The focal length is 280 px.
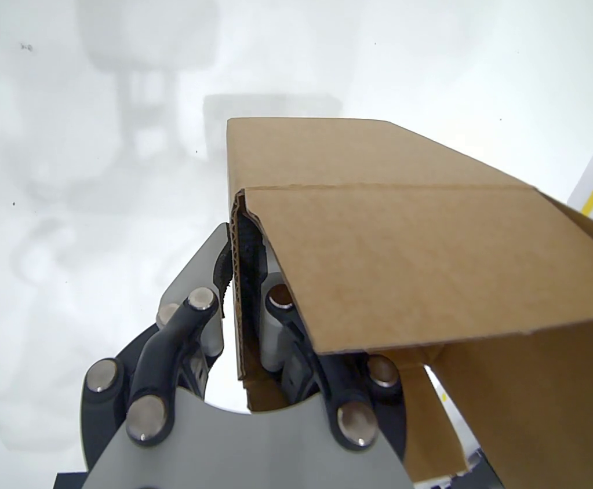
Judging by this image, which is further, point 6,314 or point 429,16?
point 6,314

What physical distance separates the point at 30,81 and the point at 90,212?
80 millimetres

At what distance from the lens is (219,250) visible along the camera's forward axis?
0.111 meters

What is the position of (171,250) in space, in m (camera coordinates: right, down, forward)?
(-0.096, 0.004, 0.201)

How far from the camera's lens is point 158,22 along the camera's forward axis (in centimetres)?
12.6

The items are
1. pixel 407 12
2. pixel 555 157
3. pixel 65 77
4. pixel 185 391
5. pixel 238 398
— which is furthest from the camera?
pixel 238 398

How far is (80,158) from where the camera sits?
14.8 cm

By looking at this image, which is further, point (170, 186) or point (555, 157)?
point (555, 157)

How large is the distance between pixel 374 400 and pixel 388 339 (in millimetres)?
25

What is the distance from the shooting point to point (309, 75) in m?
0.165

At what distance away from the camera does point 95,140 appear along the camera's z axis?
14.6 centimetres

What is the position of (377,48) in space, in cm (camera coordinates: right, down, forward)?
(5.0, -12.1, 16.9)

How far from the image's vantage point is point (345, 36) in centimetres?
15.9

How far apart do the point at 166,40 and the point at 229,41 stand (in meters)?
0.034

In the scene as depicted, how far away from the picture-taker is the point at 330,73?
16.8cm

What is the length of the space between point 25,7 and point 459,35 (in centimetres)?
25.3

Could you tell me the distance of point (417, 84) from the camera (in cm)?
19.0

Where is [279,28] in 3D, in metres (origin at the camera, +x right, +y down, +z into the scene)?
(-0.009, -0.121, 0.146)

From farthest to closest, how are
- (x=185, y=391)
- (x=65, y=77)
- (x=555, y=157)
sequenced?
(x=555, y=157), (x=65, y=77), (x=185, y=391)

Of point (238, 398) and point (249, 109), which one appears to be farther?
point (238, 398)

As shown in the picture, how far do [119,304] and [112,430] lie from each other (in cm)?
18.9

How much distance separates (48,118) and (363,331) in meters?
0.190

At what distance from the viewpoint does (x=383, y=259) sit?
6.6 cm
